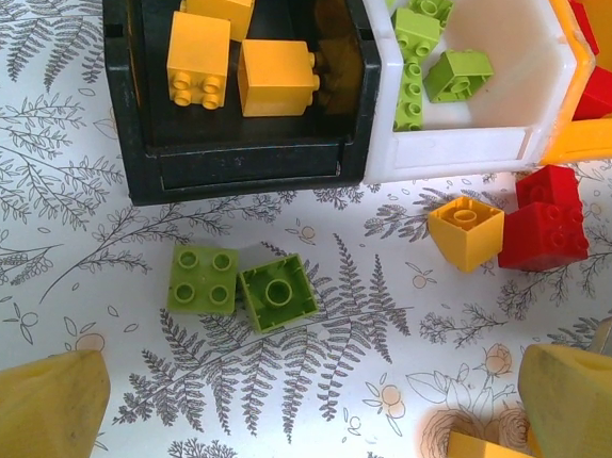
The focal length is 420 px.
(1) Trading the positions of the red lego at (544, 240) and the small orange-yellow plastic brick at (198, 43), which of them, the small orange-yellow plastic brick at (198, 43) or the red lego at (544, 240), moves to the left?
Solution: The red lego
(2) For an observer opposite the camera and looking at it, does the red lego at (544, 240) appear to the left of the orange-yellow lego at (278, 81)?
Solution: Yes
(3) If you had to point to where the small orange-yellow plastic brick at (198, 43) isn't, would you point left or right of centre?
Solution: Right
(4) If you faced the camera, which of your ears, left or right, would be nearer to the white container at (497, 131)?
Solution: Left
